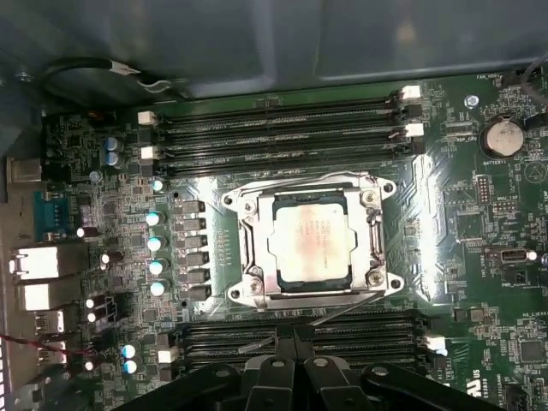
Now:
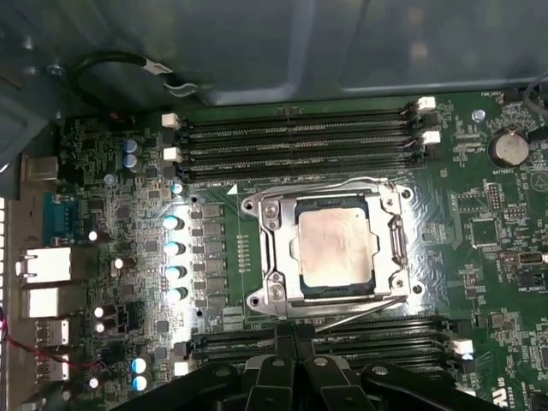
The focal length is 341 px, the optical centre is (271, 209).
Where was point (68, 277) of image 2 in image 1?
[56, 275]
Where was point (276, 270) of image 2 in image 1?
[254, 264]
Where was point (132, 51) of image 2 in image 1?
[97, 55]
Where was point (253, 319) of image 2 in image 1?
[233, 310]
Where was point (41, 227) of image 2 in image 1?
[32, 225]
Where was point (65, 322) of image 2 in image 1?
[60, 312]
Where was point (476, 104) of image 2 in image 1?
[470, 89]
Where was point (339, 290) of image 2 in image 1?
[316, 285]
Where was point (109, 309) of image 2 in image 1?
[100, 299]
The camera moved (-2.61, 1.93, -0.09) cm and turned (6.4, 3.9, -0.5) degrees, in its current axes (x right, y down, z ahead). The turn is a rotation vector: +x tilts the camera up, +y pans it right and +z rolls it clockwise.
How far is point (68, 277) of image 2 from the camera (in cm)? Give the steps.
In image 1: (56, 275)
Lens distortion: small
With the camera's turn undone = (56, 275) rotated by (-6.4, -3.9, 0.5) degrees = (14, 318)
Shift in x = 14 - 68 = -54 px
Pixels from centre = 14 - 271 = -257 px
Depth = (focal length * move right - pixels from centre * move ahead) / shift = (341 * (-2.61) - (-257) * (-0.09)) / (-54) = (-890.01 - 23.13) / (-54) = -913.14 / (-54) = 16.9 cm
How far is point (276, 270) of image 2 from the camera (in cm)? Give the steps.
In image 1: (254, 264)
Lens distortion: small
With the camera's turn undone = (254, 264) rotated by (-6.4, -3.9, 0.5) degrees = (229, 304)
Shift in x = 229 - 276 = -47 px
Pixels from centre = 229 - 271 = -42 px
Depth = (focal length * move right - pixels from centre * move ahead) / shift = (341 * (-2.61) - (-42) * (-0.09)) / (-47) = (-890.01 - 3.78) / (-47) = -893.79 / (-47) = 19.0 cm
